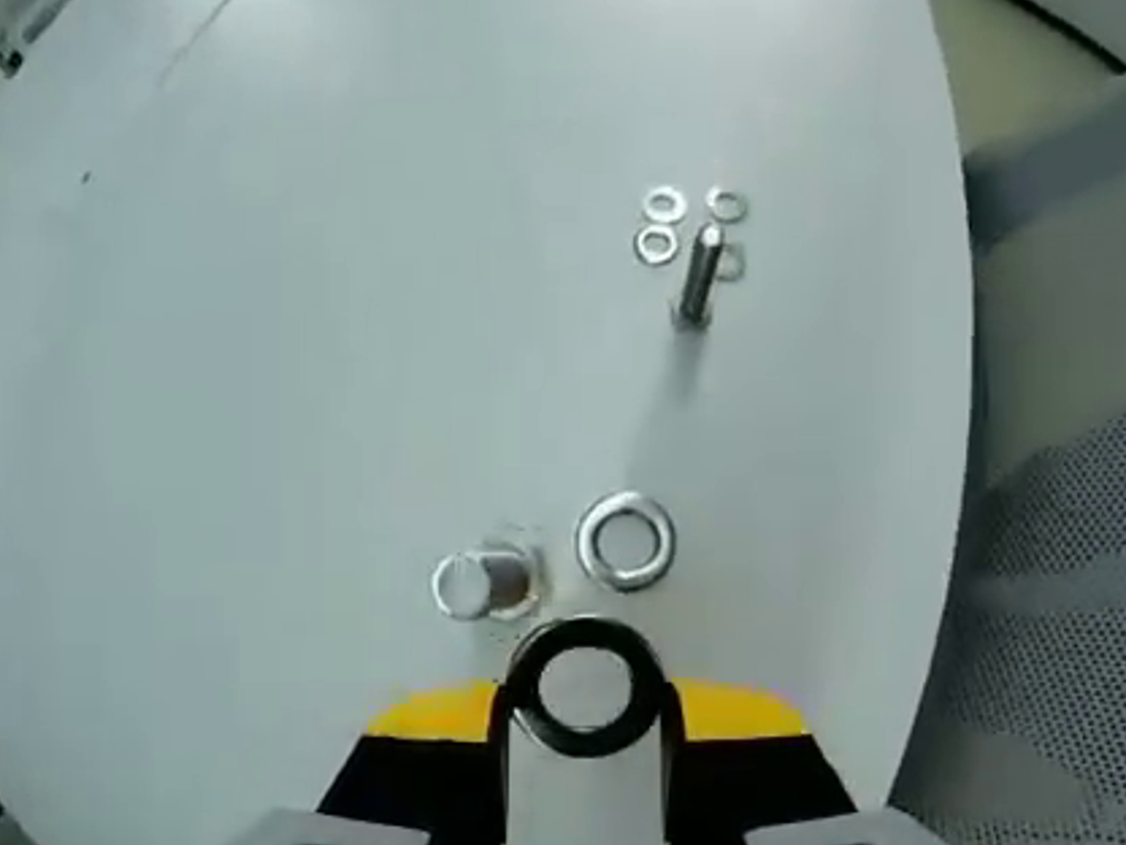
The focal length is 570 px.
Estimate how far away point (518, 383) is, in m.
0.225
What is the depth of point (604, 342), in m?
0.226
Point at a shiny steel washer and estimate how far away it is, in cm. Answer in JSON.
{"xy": [615, 505], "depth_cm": 21.1}
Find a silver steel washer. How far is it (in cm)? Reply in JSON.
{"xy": [659, 245], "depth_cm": 23.5}
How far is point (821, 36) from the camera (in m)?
0.265
